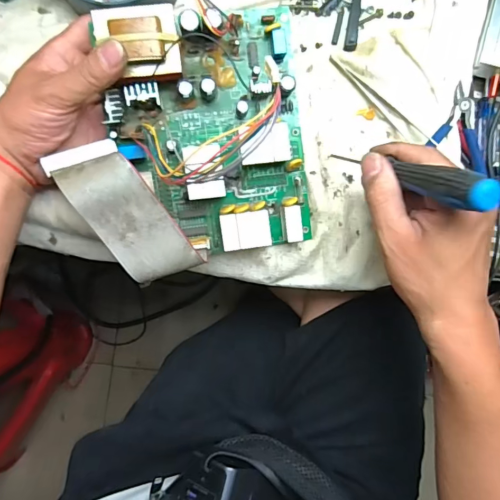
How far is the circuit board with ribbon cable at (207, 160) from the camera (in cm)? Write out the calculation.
Edges: (149, 4), (149, 282)
Actual span ≈ 22.0 cm
Span in pixels = 282 − 4 = 278 px
Focal length ≈ 410 px
Depth = focal length × actual span / span in pixels = 410 × 22.0 / 278 = 32.4 cm
